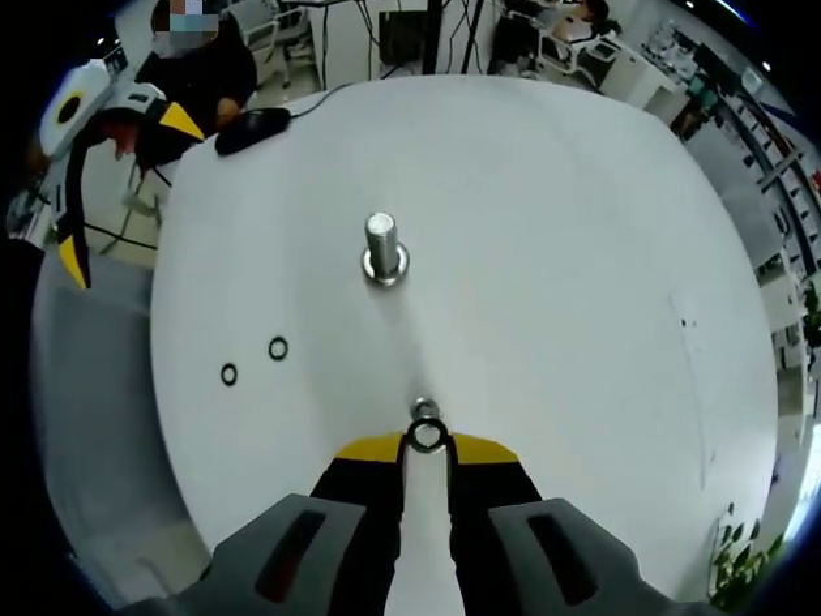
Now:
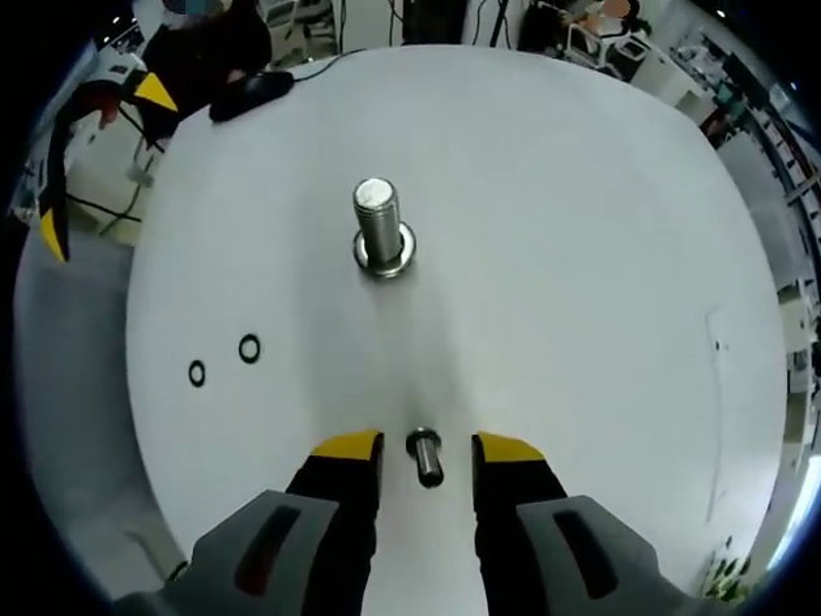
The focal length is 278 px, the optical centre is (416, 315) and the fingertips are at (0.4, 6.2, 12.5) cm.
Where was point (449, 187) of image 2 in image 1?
[434, 209]
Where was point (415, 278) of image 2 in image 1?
[410, 285]
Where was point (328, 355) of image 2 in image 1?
[343, 351]
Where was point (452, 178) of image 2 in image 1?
[436, 201]
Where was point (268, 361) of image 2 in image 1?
[293, 360]
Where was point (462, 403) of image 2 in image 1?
[455, 398]
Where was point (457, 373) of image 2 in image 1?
[448, 365]
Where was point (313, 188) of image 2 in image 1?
[322, 215]
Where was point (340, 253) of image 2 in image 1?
[349, 269]
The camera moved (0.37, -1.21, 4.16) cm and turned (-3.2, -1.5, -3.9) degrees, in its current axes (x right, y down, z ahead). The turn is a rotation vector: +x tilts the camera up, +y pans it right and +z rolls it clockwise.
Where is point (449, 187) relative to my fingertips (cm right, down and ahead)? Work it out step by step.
Same point in image 1: (434, 209)
Lens distortion: small
With the camera's turn undone = (434, 209) rotated by (3.2, 1.5, 3.9) degrees = (450, 192)
Disparity in y = 192 - 187 = 5 px, too small to triangulate
Estimated depth ~ 18.2 cm
Right of the camera ~ 2.4 cm
Down from the camera ~ -9.1 cm
From the fingertips = (right, down, depth) - fingertips = (2.4, -9.1, 18.2) - (0.4, 6.2, 12.5) = (2.0, -15.3, 5.7) cm
Is that point where the fingertips would close? no
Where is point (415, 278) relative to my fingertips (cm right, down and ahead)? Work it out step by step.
Same point in image 1: (410, 285)
Lens distortion: small
With the camera's turn undone = (410, 285) rotated by (3.2, 1.5, 3.9) degrees = (420, 269)
Disparity in y = 269 - 278 = -9 px, too small to triangulate
Estimated depth ~ 16.5 cm
Right of the camera = (x - centre x) * depth / focal length = (415 - 416) * 16.5 / 278 = -0.1 cm
Down from the camera = (y - centre y) * depth / focal length = (278 - 315) * 16.5 / 278 = -2.2 cm
From the fingertips = (right, down, depth) - fingertips = (-0.1, -2.2, 16.5) - (0.4, 6.2, 12.5) = (-0.5, -8.4, 4.0) cm
Is that point where the fingertips would close? no
